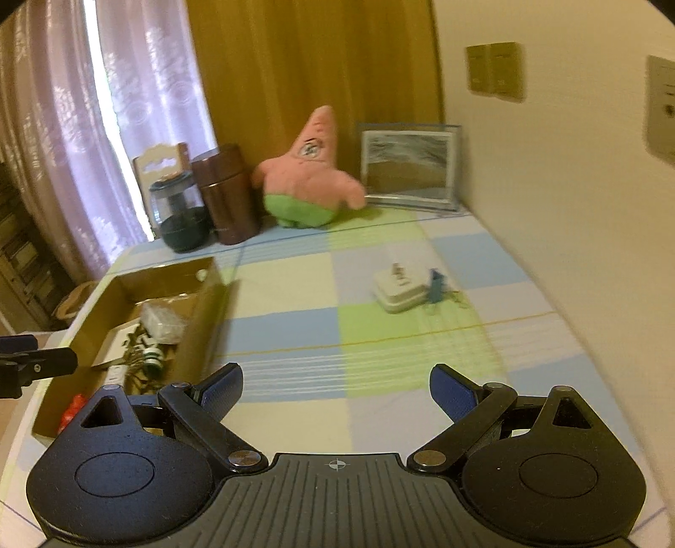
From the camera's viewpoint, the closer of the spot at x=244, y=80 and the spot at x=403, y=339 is the spot at x=403, y=339.
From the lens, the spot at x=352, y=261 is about 0.50 m away.
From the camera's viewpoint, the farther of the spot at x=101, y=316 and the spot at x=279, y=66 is the spot at x=279, y=66.
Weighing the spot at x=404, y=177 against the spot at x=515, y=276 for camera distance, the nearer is the spot at x=515, y=276.
